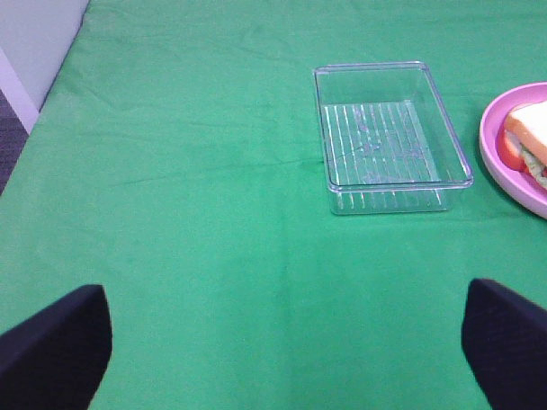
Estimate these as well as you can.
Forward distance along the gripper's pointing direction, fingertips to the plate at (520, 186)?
12.0 inches
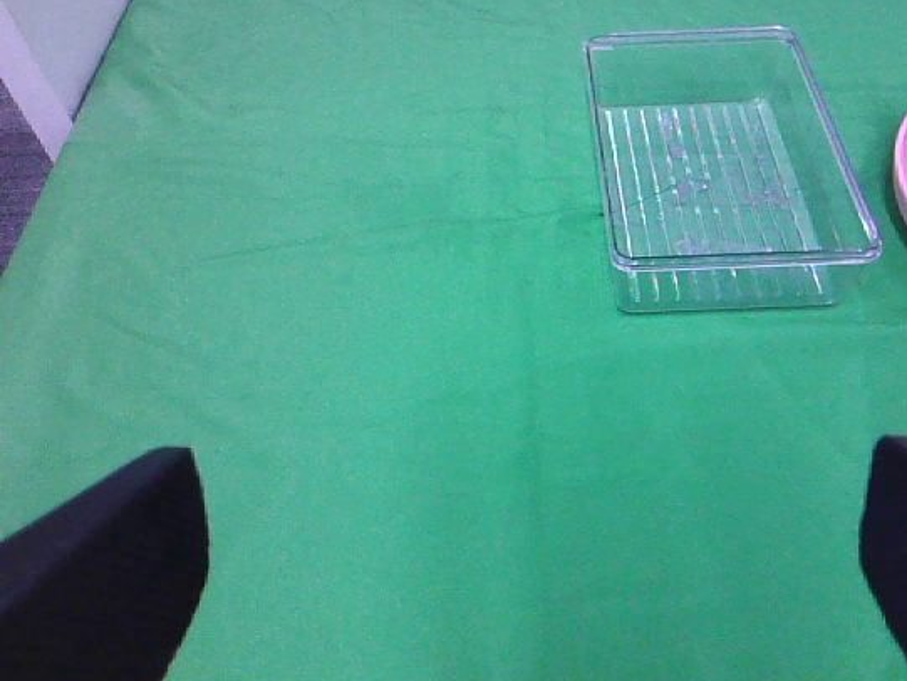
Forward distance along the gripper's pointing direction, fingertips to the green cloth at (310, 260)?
13.6 inches
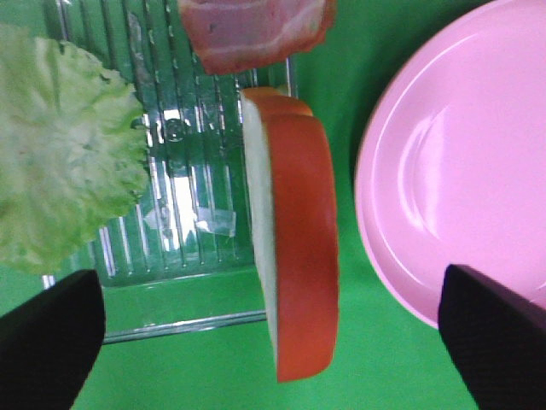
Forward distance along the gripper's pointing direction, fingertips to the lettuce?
4.8 inches
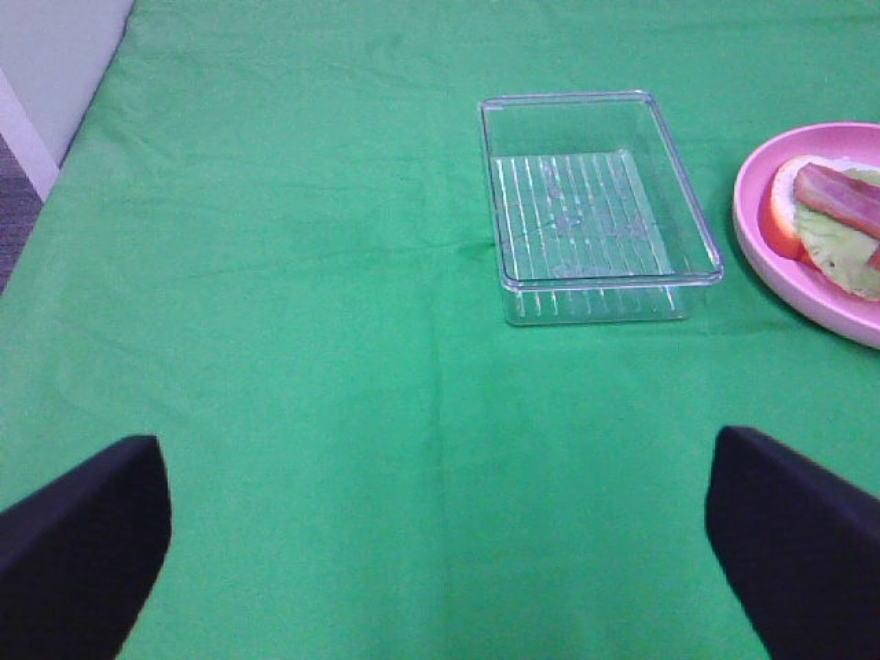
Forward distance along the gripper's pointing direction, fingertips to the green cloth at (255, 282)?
13.6 inches
